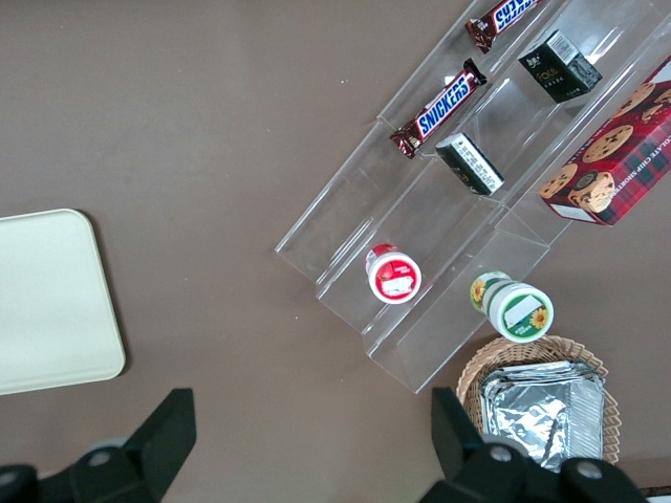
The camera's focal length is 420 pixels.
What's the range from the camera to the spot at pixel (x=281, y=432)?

66.0 centimeters

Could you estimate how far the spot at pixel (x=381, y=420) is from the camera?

66.3 centimeters

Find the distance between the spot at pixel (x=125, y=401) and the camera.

64.5 centimeters

